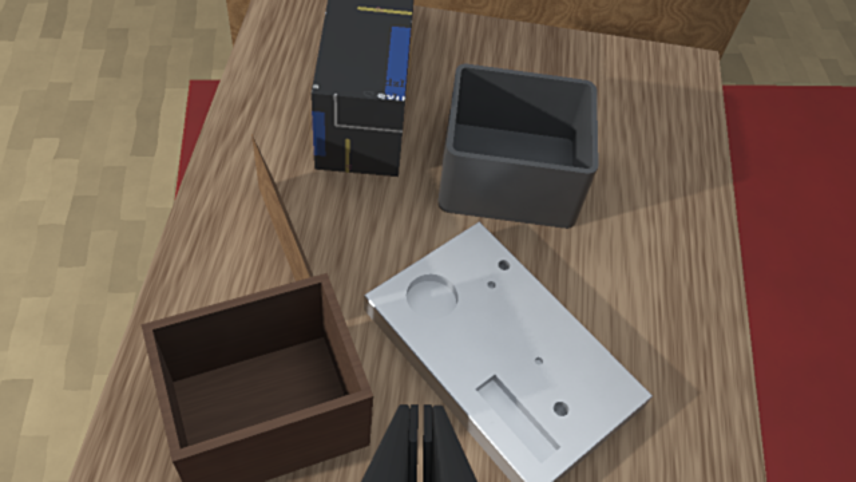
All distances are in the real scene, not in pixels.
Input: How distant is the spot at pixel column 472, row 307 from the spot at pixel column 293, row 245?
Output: About 4 inches.
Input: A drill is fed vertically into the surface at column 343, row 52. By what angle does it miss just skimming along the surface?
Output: About 90°.
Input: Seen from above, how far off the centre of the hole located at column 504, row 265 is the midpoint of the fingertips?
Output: About 9 inches.
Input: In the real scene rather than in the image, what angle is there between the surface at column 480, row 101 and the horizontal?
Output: About 90°.
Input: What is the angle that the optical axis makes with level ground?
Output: About 55°.
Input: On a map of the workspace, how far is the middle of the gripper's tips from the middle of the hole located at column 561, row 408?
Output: About 6 inches.
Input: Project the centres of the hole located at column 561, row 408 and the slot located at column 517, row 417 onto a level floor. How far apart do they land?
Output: About 1 inch.
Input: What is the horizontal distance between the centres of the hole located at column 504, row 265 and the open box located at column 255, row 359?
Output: About 7 inches.
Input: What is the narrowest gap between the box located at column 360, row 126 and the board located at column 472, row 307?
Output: About 3 inches.
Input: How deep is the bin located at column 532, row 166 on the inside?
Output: About 2 inches.
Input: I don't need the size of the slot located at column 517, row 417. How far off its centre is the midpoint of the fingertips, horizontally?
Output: About 6 inches.
